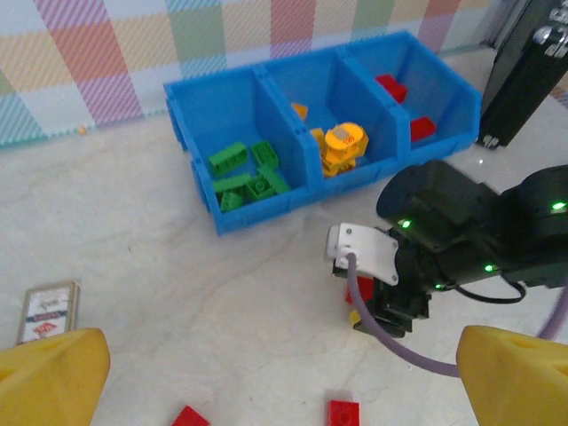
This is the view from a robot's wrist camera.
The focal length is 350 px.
Out of the spot at pixel [450, 30] and the spot at pixel [131, 258], which one is the farther away?
=> The spot at pixel [450, 30]
Figure out whether the spot at pixel [526, 202] or the spot at pixel [466, 360] is nearer the camera.
=> The spot at pixel [466, 360]
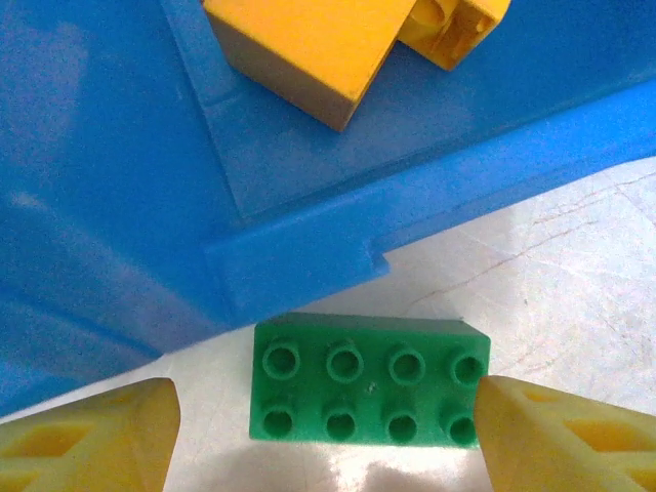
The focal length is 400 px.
Out of the spot at pixel [504, 354] and the spot at pixel [89, 417], which one is the farther away?
=> The spot at pixel [504, 354]
Figure out whether the spot at pixel [475, 464] or the spot at pixel [530, 130] is nearer the camera.
=> The spot at pixel [530, 130]
